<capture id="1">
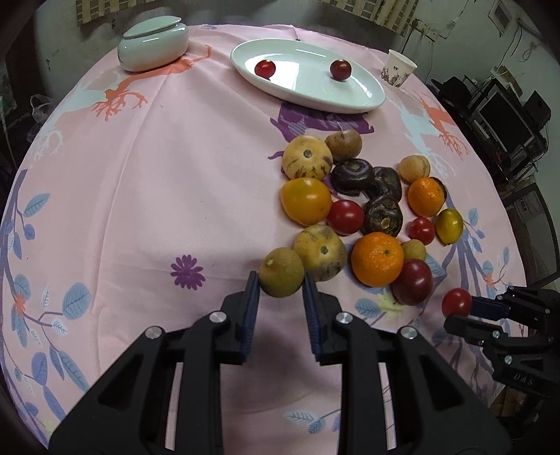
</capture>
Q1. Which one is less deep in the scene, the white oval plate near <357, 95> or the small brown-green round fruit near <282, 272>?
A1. The small brown-green round fruit, I think.

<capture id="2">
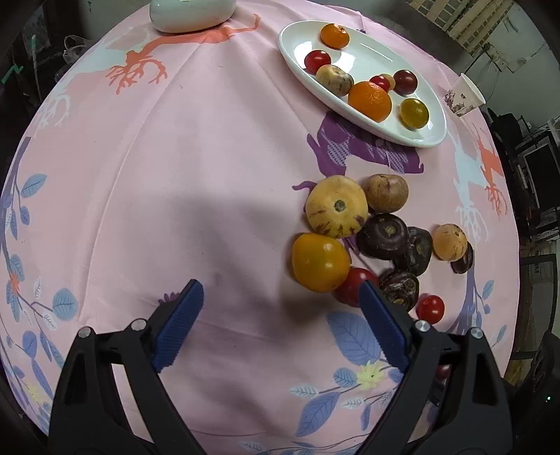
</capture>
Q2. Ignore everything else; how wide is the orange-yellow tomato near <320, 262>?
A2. Approximately 0.041 m.

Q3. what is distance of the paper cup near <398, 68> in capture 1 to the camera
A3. About 0.320 m.

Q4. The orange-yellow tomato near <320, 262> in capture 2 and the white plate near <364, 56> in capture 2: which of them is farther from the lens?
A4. The white plate is the farther one.

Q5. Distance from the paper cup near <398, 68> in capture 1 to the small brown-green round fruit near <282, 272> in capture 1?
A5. Close to 0.484 m.

